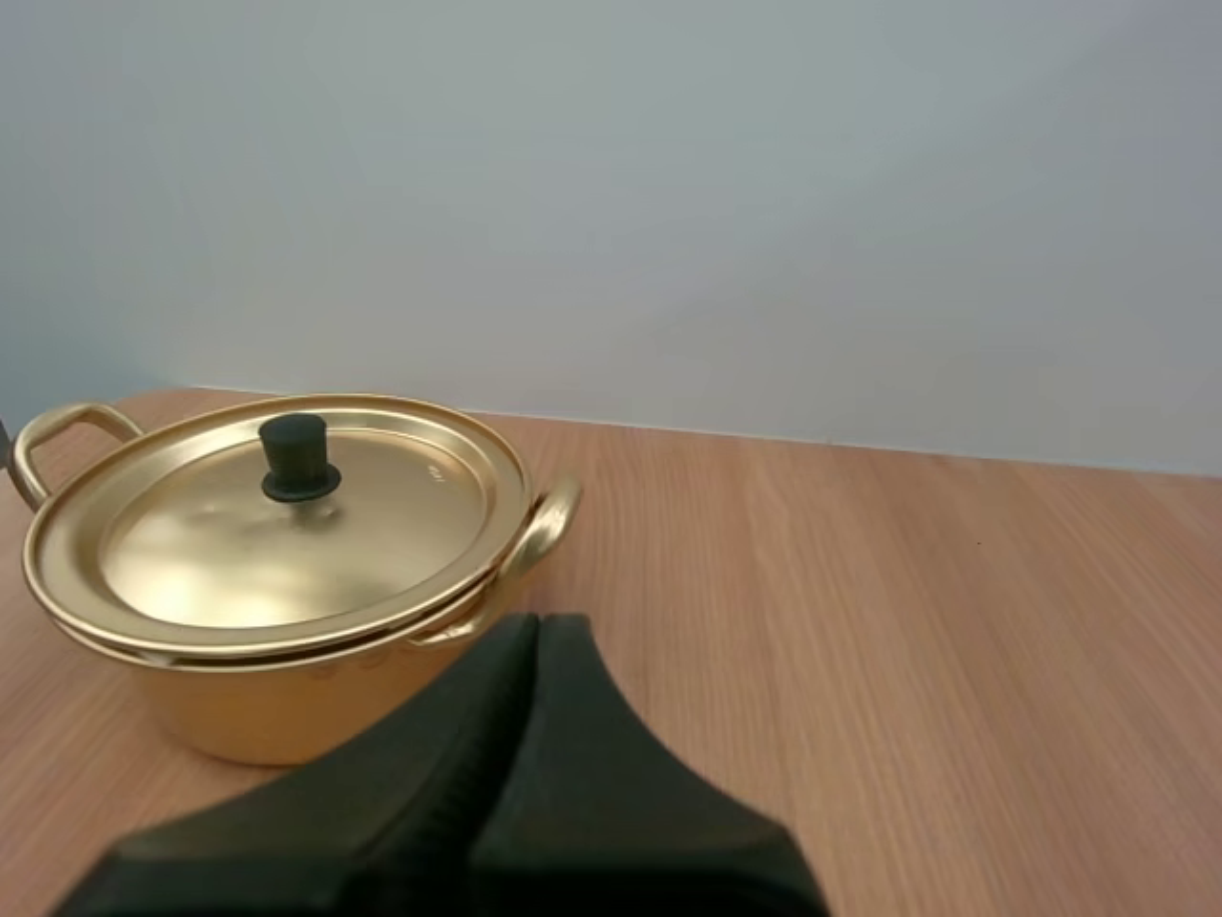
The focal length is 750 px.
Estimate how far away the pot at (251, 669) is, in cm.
22.5
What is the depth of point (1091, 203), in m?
0.418
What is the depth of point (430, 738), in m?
0.076
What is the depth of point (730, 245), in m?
0.439
